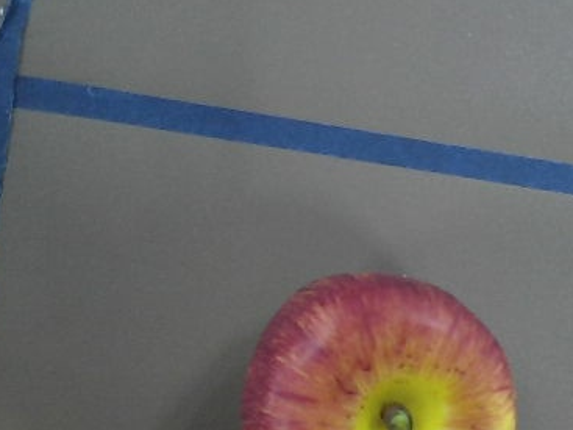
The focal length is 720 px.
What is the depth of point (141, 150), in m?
0.217
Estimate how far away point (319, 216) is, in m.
0.222
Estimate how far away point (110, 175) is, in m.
0.216
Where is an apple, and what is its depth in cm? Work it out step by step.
Pixel: (378, 399)
Edge pixels: (244, 394), (514, 403)
Size in pixels = sqrt((514 - 244)^2 + (403 - 394)^2) = 270 px
Real size ≈ 6.3 cm
Depth = focal length * real size / size in pixels = 720 * 6.3 / 270 = 16.8 cm
